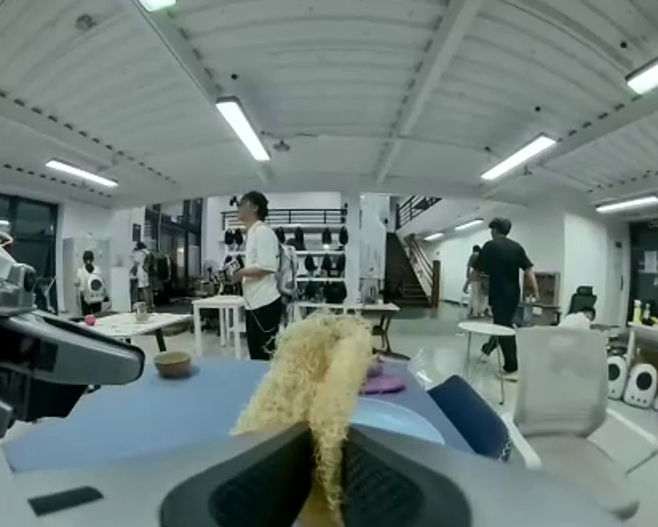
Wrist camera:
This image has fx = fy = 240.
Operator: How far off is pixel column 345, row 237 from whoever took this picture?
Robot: about 11.7 ft
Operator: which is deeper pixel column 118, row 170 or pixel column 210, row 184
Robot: pixel column 210, row 184
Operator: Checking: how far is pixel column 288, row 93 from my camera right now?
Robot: about 6.9 ft
